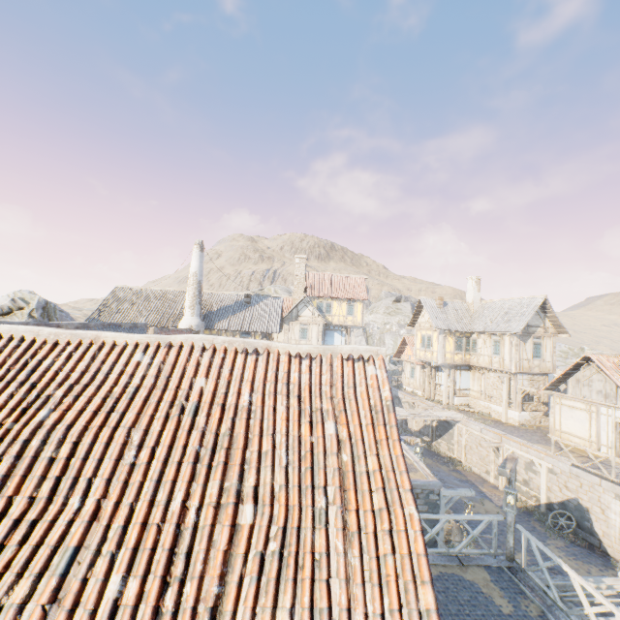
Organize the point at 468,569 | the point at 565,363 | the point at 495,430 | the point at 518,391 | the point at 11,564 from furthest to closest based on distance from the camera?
1. the point at 565,363
2. the point at 518,391
3. the point at 495,430
4. the point at 468,569
5. the point at 11,564

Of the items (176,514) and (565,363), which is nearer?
(176,514)

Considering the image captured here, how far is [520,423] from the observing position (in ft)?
77.2

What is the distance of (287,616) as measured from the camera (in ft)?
9.75

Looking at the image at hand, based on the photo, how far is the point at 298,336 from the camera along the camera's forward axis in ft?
110

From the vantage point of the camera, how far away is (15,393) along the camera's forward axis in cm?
449

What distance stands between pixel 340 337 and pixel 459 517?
26.1m

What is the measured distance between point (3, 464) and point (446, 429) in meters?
28.0

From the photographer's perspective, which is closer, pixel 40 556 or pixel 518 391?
pixel 40 556

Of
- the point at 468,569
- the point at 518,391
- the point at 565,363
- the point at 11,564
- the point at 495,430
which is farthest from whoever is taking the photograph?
the point at 565,363

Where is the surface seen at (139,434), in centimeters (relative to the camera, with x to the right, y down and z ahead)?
(-230, 167, 416)

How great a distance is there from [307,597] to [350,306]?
1257 inches

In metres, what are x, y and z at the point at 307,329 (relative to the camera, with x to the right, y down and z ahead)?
(-0.26, 2.16, 33.69)

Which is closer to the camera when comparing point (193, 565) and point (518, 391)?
point (193, 565)

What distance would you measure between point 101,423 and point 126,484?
0.97m

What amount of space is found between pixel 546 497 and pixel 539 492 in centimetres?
46

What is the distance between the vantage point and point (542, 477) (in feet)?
58.0

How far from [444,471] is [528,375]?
33.0 feet

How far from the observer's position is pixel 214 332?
22781 millimetres

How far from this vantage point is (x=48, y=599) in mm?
2928

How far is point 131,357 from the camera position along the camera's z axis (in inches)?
201

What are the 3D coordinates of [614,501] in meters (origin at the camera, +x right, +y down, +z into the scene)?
(14.17, 8.90, 14.42)

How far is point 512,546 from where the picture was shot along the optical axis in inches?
350
